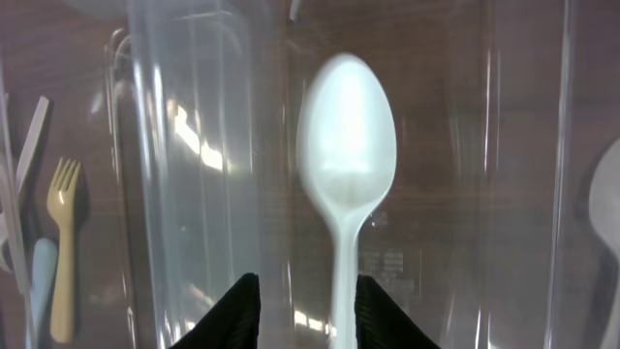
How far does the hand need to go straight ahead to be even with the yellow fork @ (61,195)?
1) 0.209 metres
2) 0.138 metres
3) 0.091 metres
2) 0.138 metres

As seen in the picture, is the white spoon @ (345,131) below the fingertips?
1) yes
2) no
2) no

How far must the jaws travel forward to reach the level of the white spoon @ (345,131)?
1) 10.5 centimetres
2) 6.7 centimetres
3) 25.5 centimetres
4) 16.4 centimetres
1) 10.5 centimetres

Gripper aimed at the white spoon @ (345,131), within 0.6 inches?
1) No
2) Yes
1) No

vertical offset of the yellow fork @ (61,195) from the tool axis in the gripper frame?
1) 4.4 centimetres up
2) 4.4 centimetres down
2) 4.4 centimetres down

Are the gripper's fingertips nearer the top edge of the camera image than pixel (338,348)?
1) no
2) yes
2) yes

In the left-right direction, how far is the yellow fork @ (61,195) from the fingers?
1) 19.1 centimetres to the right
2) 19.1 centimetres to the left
2) 19.1 centimetres to the left

